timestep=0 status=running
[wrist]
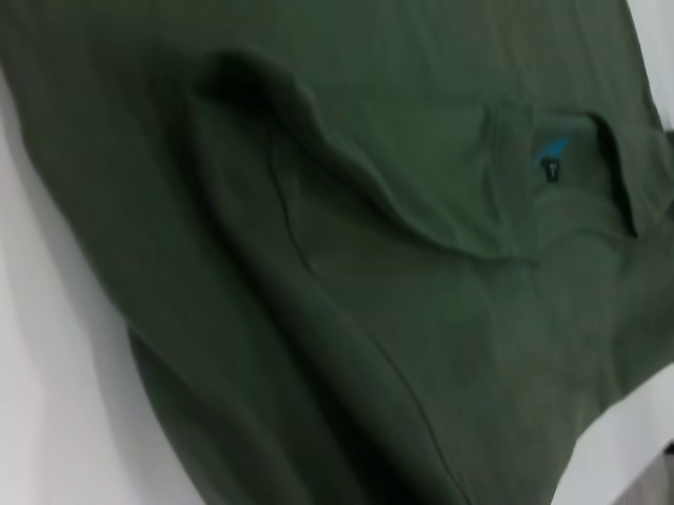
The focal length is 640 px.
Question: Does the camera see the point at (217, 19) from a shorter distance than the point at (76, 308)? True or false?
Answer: false

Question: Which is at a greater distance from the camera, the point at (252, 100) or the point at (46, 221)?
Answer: the point at (252, 100)

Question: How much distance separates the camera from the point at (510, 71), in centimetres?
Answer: 36.8 cm

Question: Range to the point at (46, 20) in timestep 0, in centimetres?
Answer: 18.3 cm

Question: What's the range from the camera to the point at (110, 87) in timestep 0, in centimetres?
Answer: 19.3 cm

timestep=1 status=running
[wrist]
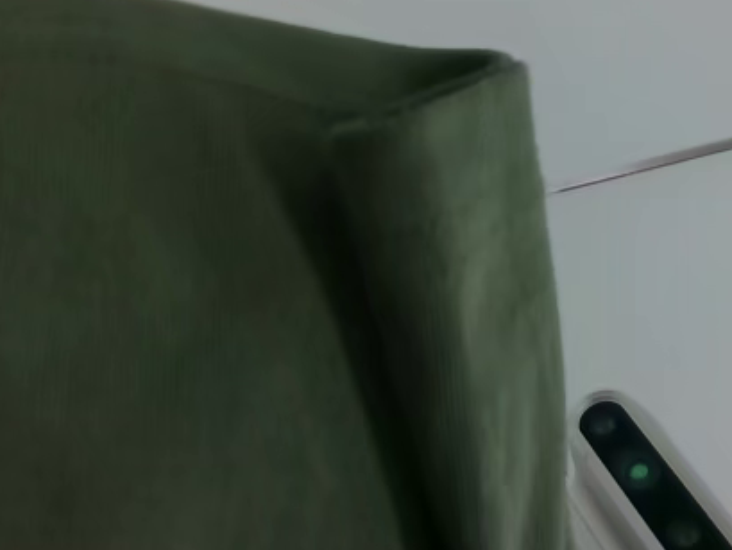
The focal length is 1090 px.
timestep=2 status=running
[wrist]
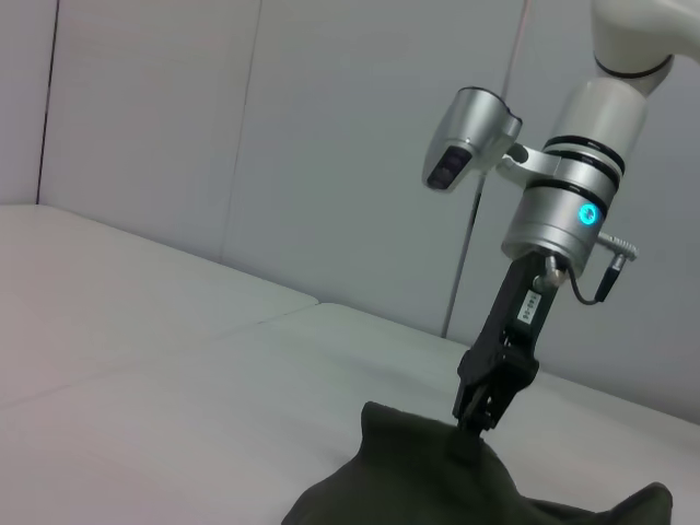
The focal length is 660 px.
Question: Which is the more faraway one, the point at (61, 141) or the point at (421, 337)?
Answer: the point at (61, 141)

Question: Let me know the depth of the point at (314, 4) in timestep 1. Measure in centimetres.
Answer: 67.4 cm

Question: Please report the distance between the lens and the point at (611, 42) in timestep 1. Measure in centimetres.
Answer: 64.9 cm

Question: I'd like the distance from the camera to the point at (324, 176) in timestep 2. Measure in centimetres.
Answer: 89.5 cm

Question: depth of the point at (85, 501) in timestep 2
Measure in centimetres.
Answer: 40.2 cm

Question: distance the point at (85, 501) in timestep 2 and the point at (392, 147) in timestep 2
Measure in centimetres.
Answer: 57.3 cm

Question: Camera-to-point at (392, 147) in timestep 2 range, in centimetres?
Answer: 84.5 cm

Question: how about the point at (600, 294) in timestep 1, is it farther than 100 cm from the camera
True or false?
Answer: false

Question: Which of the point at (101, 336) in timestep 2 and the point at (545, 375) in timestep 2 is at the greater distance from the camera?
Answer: the point at (545, 375) in timestep 2

